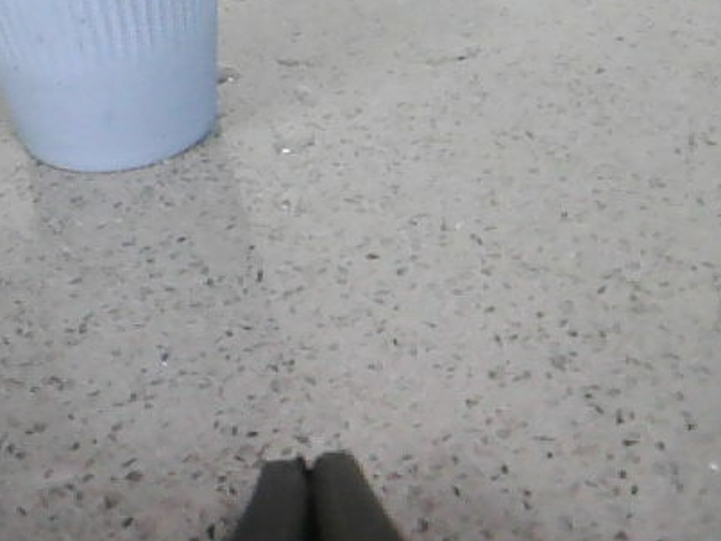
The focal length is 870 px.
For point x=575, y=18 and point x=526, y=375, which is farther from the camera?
Point x=575, y=18.
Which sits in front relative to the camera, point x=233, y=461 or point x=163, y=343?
Point x=233, y=461.
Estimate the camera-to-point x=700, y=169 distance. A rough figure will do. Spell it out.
Two hundred twenty-nine millimetres.
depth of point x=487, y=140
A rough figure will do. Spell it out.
Two hundred forty-two millimetres.
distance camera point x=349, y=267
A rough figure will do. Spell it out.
One hundred ninety-nine millimetres.
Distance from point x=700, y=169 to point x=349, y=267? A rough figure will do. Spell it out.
Ninety-seven millimetres.
